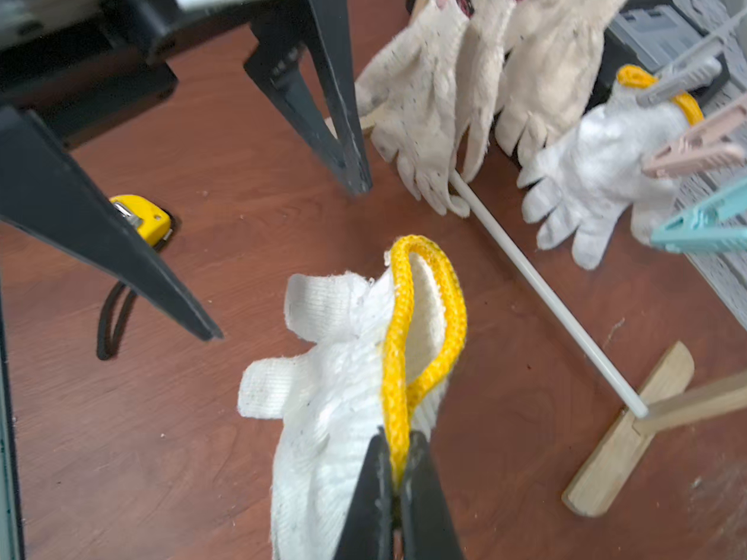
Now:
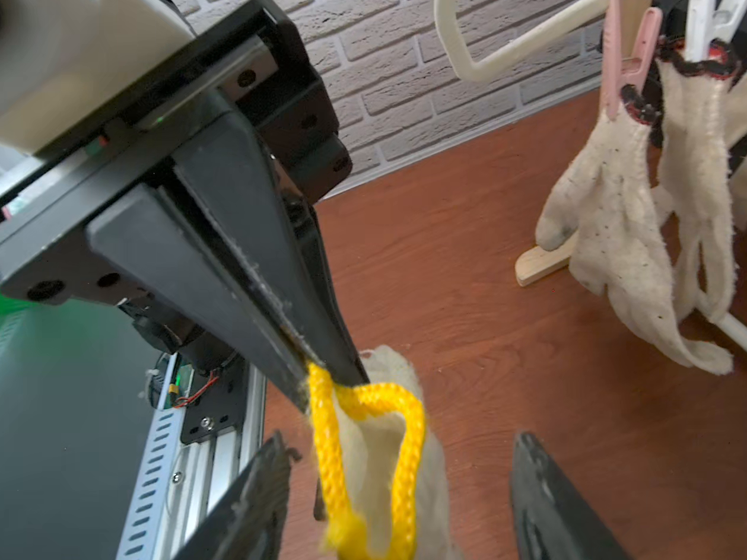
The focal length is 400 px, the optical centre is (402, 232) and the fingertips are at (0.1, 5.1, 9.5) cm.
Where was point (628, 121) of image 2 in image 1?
[455, 10]
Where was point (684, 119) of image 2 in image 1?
[481, 26]
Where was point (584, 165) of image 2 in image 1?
[407, 41]
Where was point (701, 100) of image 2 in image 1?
[497, 13]
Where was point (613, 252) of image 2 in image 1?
[414, 122]
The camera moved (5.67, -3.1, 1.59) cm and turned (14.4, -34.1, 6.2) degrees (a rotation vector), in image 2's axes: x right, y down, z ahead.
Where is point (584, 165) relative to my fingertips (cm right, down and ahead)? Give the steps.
Same point in image 1: (407, 41)
Lens distortion: small
Without the rotation = (407, 41) rotated by (-14.4, 34.1, -6.2) degrees = (647, 119)
Shift in x = 647 - 584 = 63 px
Pixels from centre = 647 - 402 = 245 px
Depth = (focal length * move right - pixels from centre * move ahead) / shift = (400 * 5.67 - 245 * 1.59) / 63 = (2268 - 389.55) / 63 = 1878.45 / 63 = 29.8 cm
Right of the camera: about 13.6 cm
Down from the camera: about -4.6 cm
From the fingertips = (right, down, depth) - fingertips = (13.6, -4.6, 29.8) - (0.1, 5.1, 9.5) = (13.5, -9.7, 20.3) cm
Between the fingers? no
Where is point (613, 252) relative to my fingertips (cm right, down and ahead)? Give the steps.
Same point in image 1: (414, 122)
Lens distortion: small
Without the rotation = (414, 122) rotated by (-14.4, 34.1, -6.2) degrees = (675, 200)
Shift in x = 675 - 613 = 62 px
Pixels from centre = 675 - 402 = 273 px
Depth = (focal length * move right - pixels from centre * move ahead) / shift = (400 * 5.67 - 273 * 1.59) / 62 = (2268 - 434.07) / 62 = 1833.93 / 62 = 29.6 cm
Right of the camera: about 15.7 cm
Down from the camera: about 1.4 cm
From the fingertips = (right, down, depth) - fingertips = (15.7, 1.4, 29.6) - (0.1, 5.1, 9.5) = (15.6, -3.7, 20.1) cm
Between the fingers? no
